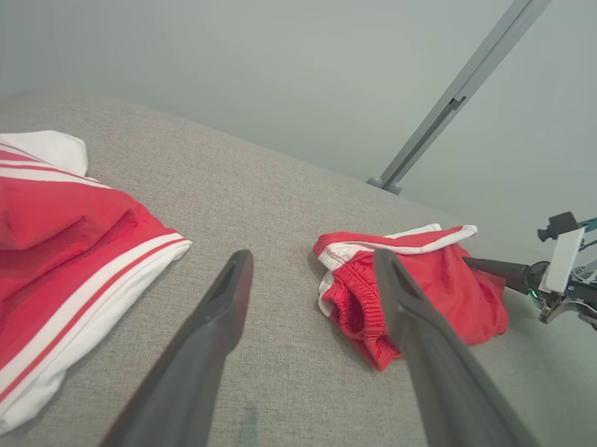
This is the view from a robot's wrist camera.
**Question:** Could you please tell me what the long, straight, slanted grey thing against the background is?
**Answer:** It looks like a metal post or rail.

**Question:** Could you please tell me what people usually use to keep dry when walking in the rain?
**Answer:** An umbrella or a raincoat

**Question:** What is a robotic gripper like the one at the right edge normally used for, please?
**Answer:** Grasping and moving objects

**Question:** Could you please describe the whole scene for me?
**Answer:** Two pieces of red and white fabric lie on a grey surface, one at the left edge and a crumpled one to the right. Another robotic gripper reaches in from the right beside the crumpled piece, and the camera's own two dark fingers are in the foreground. Behind them is a plain pale wall with a metal post.

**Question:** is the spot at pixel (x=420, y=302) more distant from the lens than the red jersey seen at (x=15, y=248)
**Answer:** no

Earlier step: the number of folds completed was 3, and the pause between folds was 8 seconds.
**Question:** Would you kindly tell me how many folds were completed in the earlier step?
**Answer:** 3 folds

